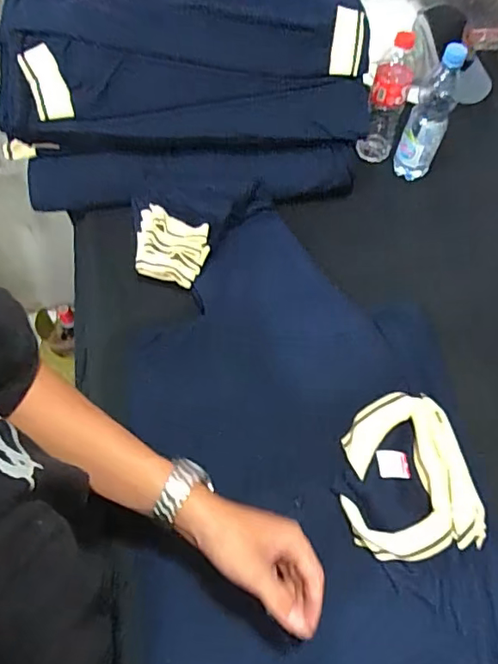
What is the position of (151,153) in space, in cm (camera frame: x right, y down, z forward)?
(-15.6, -28.9, 87.3)

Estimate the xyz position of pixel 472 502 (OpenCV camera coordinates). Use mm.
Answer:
(263, 200, 614)

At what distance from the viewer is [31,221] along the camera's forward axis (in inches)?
54.23

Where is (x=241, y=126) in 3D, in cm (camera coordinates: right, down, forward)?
(-1.2, -33.2, 86.1)

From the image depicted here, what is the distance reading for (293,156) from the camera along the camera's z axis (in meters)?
0.890

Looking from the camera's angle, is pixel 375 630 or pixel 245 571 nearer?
pixel 245 571

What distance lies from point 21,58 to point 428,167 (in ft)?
2.206

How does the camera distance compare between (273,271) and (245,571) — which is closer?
(245,571)

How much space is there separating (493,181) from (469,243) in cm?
12.0

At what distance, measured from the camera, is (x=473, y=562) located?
1.931ft

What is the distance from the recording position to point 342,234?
3.154ft

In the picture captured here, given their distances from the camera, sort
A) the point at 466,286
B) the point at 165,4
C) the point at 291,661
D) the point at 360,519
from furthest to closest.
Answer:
the point at 466,286
the point at 165,4
the point at 360,519
the point at 291,661

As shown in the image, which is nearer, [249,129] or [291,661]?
[291,661]

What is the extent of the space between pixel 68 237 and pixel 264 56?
795mm

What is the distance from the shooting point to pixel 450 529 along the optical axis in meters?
0.593

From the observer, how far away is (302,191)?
92.9 centimetres

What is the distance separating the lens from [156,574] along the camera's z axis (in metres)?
0.624

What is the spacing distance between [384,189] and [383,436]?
51.9 cm

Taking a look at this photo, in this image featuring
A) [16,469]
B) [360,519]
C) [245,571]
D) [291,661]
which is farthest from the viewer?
[360,519]

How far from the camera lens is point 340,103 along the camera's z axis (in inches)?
33.31

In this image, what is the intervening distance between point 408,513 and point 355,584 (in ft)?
0.328

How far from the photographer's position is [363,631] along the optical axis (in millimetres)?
572

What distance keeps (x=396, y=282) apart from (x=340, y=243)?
0.426 ft
